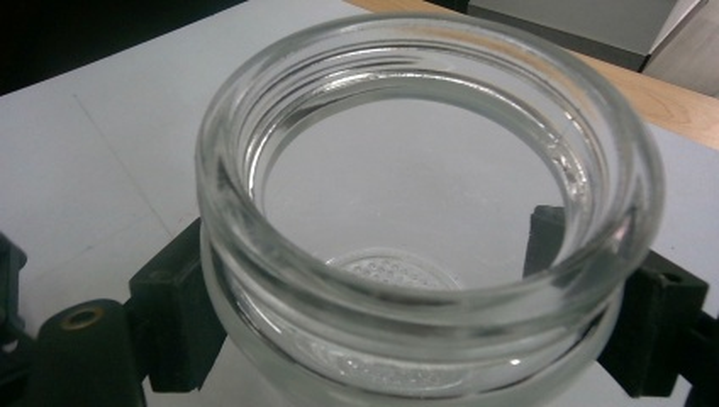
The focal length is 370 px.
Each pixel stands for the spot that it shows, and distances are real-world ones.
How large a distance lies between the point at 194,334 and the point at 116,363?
0.059 ft

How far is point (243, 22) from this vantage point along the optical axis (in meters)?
0.418

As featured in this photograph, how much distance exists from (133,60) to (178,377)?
40.6cm

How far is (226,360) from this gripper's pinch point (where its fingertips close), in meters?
0.122

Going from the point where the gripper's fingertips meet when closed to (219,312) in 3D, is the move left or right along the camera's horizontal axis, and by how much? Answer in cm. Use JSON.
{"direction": "left", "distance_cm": 3.6}

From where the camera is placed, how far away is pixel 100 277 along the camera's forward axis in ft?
0.703

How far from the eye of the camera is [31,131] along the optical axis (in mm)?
309

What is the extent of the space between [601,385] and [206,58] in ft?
1.324

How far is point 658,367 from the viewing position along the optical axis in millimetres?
70

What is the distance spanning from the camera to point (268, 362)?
0.068 m

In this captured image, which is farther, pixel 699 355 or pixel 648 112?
pixel 648 112

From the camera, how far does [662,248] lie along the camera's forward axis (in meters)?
0.201

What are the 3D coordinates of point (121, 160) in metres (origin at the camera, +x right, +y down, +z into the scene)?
(-0.182, -0.033, 0.280)

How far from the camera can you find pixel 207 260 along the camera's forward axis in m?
0.074

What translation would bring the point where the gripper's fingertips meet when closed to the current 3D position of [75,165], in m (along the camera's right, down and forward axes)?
(-0.226, -0.035, 0.168)

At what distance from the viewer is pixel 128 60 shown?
0.376m

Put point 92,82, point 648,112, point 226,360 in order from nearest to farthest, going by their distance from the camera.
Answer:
1. point 226,360
2. point 648,112
3. point 92,82

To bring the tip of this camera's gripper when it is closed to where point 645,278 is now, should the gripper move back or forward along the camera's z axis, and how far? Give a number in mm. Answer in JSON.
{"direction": "back", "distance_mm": 43}

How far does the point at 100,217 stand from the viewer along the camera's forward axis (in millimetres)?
244

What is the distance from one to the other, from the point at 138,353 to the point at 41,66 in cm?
44.7

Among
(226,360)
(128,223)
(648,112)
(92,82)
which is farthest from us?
(92,82)

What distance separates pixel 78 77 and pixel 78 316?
1.323 feet

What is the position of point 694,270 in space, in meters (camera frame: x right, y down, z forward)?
(0.175, 0.035, 0.191)

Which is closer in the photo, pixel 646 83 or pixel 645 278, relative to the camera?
pixel 645 278

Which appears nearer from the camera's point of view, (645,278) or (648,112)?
(645,278)

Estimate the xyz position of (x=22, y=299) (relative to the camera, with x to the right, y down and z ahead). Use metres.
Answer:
(-0.191, 0.055, 0.209)

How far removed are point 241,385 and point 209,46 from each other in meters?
0.344
